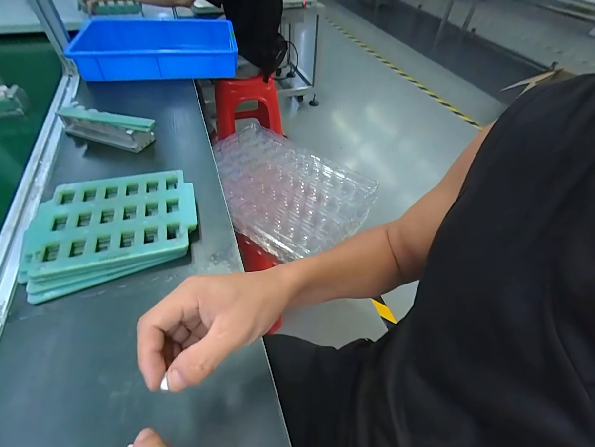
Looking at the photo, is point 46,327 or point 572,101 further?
point 46,327

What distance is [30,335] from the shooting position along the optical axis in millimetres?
338

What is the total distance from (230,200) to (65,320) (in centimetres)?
47.2

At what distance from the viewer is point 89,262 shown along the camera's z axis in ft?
1.264

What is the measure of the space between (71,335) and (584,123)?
51.5cm

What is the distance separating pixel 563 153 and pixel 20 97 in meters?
0.984

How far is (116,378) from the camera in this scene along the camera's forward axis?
1.051ft

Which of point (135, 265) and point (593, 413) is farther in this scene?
point (135, 265)

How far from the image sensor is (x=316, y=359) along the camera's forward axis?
431 mm

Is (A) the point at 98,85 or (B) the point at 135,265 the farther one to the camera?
(A) the point at 98,85

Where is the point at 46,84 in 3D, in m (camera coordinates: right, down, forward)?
(-1.117, -0.619, 1.258)

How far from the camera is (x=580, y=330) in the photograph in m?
0.150

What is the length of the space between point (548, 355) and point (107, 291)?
0.457 m

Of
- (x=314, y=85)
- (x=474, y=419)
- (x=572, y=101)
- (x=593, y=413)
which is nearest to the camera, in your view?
(x=593, y=413)

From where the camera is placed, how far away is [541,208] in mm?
177

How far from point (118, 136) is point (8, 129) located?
0.319m

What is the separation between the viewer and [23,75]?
1.224 metres

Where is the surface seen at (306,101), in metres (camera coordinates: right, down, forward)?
(0.075, -1.013, 2.347)

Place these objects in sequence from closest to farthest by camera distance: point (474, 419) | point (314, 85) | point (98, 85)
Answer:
point (474, 419), point (98, 85), point (314, 85)

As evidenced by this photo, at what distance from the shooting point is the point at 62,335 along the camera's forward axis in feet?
1.114

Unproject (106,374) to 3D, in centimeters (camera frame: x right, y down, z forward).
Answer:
(-21.6, 17.1, 32.1)

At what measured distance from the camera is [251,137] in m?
0.986

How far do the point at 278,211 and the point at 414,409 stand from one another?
21.57 inches
